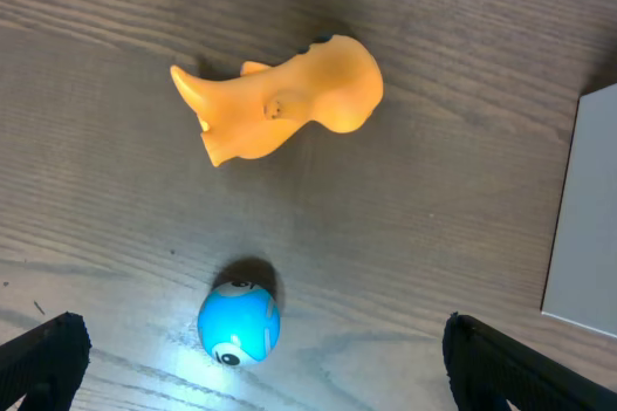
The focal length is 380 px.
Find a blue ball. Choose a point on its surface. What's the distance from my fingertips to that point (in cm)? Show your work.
Where the fingertips would meet: pixel (257, 335), depth ≈ 9.5 cm
Blue ball: pixel (239, 315), depth ≈ 25.1 cm
Ahead = object depth − fingertip depth = 25.1 − 9.5 = 15.6 cm
Right of the fingertips ≈ -1.4 cm
Down from the fingertips ≈ 4.2 cm
Distance = √(ahead² + right² + down²) = √(15.6² + (-1.4)² + 4.2²) = 16.2 cm
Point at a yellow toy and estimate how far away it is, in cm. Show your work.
Location: (322, 88)
Opposite edges: (196, 115), (382, 80)
Apparent size = √((382 − 196)² + (115 − 80)²) = 189 px
Actual size ≈ 13.2 cm
Depth = focal length × actual size ÷ apparent size = 380 × 13.2 ÷ 189 = 26.5 cm
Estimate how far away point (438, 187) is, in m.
0.315
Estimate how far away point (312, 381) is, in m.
0.306
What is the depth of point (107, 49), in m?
0.315
